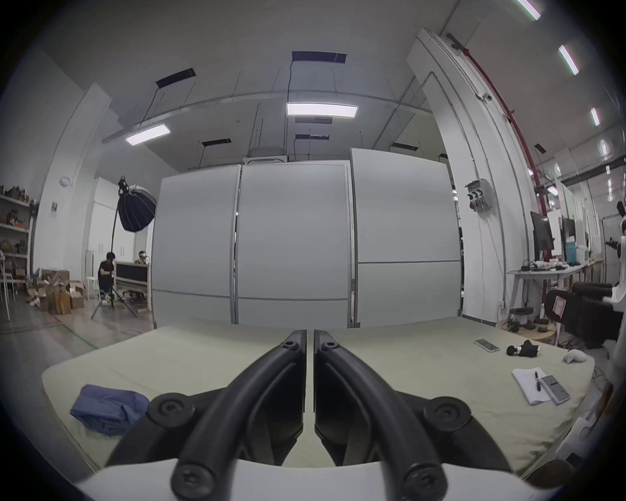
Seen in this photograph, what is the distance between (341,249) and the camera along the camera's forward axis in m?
1.632

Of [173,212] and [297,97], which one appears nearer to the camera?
[173,212]

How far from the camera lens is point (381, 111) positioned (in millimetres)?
4869

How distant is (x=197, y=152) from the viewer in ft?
21.472

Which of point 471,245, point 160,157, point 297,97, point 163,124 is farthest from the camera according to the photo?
point 160,157

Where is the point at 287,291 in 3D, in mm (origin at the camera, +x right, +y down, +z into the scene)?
(-214, 337, 1584)

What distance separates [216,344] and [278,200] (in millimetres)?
1247

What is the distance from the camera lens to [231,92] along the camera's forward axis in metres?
3.844

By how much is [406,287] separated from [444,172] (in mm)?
1379

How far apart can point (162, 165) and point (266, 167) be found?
8.520 m

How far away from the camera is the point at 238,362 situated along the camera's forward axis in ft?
2.187

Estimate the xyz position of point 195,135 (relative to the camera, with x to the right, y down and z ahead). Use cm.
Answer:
(-428.3, -421.0, 545.5)

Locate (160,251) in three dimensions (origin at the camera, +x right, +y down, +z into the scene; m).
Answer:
(-1.527, 0.015, 1.558)

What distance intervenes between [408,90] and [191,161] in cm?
877.3

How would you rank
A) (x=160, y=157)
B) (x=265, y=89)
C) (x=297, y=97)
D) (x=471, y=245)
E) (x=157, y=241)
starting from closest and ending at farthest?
1. (x=157, y=241)
2. (x=471, y=245)
3. (x=297, y=97)
4. (x=265, y=89)
5. (x=160, y=157)

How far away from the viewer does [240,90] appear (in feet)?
12.459

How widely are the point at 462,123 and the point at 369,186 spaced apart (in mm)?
2143

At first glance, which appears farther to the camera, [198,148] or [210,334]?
[198,148]

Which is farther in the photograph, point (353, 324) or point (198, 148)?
point (198, 148)

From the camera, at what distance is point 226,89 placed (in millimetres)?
3673

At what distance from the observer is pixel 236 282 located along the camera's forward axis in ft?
5.158

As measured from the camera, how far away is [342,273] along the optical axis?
1614 millimetres

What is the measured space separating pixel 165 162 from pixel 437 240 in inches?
401.13
